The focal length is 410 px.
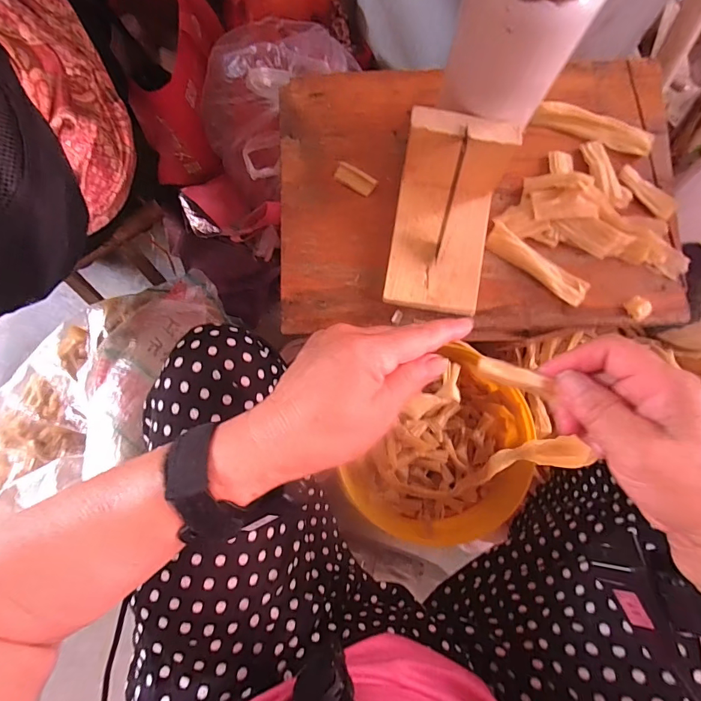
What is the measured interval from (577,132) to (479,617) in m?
0.461

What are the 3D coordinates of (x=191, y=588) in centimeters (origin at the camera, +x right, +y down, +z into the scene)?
(-12.1, 18.0, 30.7)

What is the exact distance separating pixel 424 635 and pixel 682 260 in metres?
0.384

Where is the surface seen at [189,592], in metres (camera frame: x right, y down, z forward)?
(-0.122, 0.183, 0.307)

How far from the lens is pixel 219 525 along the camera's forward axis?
0.230 m

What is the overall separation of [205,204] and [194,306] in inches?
6.83

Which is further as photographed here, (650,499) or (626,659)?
(626,659)

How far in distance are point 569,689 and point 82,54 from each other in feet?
2.432

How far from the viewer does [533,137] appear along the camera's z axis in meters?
0.355

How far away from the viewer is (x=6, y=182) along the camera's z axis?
1.104 feet

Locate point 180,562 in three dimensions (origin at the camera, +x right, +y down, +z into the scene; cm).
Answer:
(-12.8, 16.0, 30.6)

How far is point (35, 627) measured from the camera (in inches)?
8.38

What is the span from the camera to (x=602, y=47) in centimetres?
47.8

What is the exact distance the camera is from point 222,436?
0.753ft

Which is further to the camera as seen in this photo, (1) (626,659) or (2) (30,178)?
(2) (30,178)

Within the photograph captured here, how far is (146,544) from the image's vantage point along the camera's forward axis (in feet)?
0.746

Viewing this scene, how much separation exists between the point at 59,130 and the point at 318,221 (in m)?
0.278

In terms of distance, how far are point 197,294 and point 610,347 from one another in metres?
0.549

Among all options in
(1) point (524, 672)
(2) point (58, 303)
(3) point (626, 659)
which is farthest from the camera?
(2) point (58, 303)

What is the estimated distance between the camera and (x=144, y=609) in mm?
315

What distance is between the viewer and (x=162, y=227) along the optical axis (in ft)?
2.618

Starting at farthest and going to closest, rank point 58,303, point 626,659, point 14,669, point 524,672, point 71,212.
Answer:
point 58,303, point 71,212, point 524,672, point 626,659, point 14,669

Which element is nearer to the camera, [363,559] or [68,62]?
[68,62]
